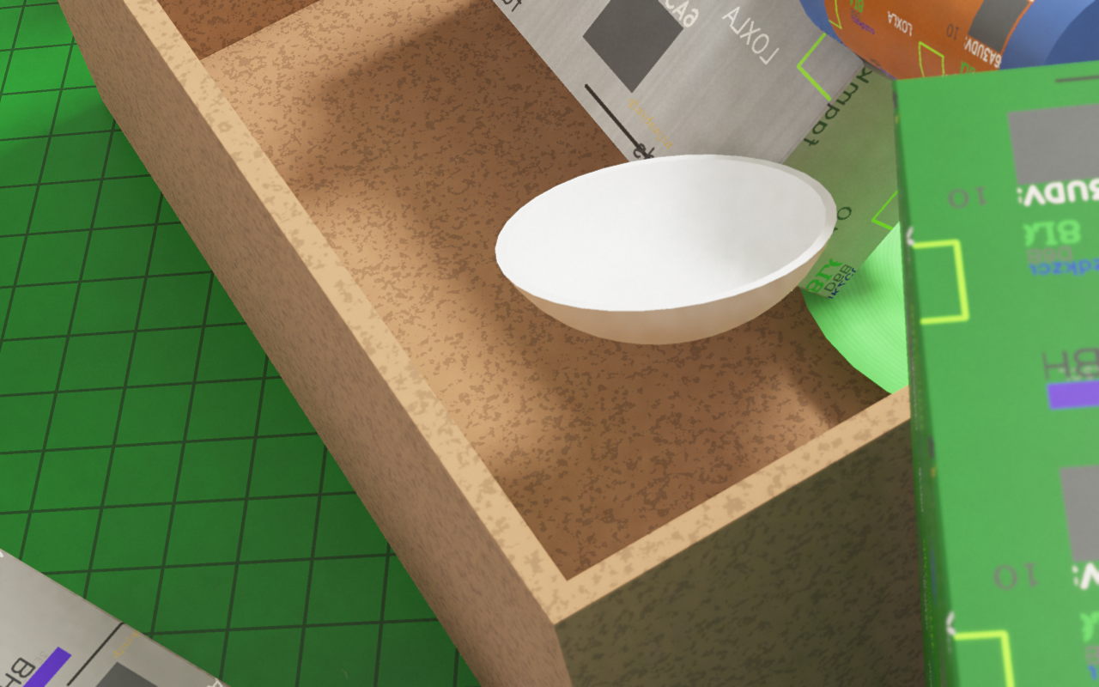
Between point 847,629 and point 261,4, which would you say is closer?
point 847,629

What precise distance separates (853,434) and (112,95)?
1.280 feet

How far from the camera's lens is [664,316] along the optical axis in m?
0.58

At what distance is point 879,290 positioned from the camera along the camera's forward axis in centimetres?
71.4

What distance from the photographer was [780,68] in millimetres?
650

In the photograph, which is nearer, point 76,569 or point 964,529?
point 964,529

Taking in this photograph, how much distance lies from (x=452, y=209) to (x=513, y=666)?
0.802 ft

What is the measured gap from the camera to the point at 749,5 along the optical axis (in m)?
0.66

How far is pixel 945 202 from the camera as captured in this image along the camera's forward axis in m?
0.38

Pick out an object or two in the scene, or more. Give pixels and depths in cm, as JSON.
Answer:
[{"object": "bowl", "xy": [668, 246], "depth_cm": 65.0}]

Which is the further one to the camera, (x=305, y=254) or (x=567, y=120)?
(x=567, y=120)

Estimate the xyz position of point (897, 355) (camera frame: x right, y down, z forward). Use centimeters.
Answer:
(10.7, 0.4, 69.2)

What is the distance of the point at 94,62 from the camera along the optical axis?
79.1cm

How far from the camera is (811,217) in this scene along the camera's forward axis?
2.042ft

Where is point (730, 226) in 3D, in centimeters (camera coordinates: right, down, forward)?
(5.2, -3.4, 64.7)

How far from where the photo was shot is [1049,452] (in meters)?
0.35

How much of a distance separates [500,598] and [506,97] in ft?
1.04

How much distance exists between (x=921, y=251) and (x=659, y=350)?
1.142 feet
